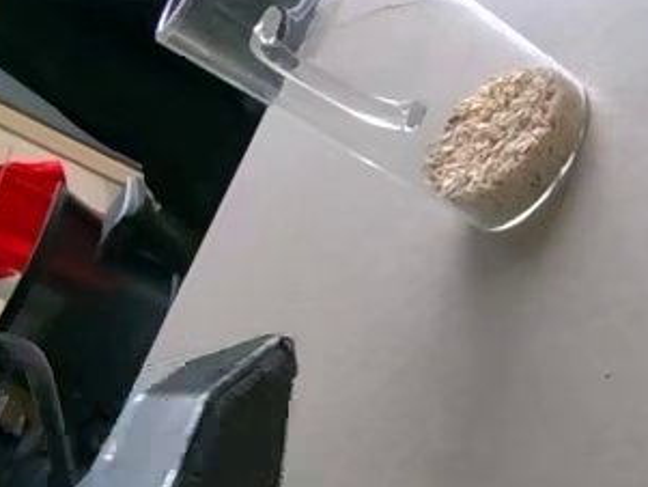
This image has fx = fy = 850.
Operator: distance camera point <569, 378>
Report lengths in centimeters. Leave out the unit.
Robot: 22.4
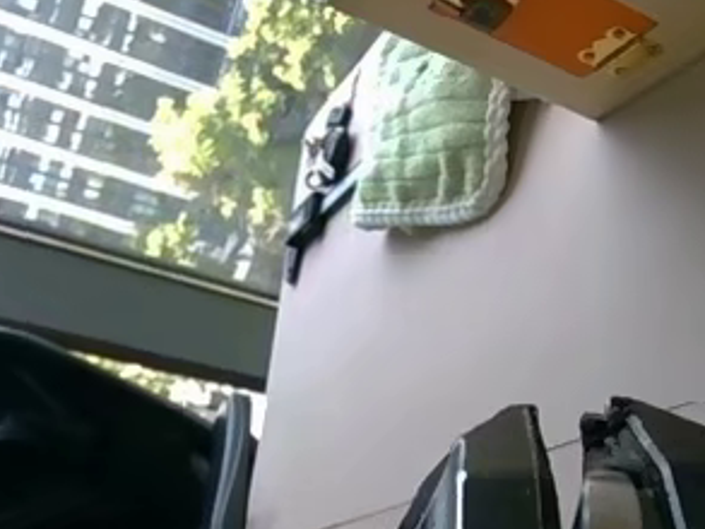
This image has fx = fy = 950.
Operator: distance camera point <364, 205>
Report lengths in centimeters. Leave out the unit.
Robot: 56.5
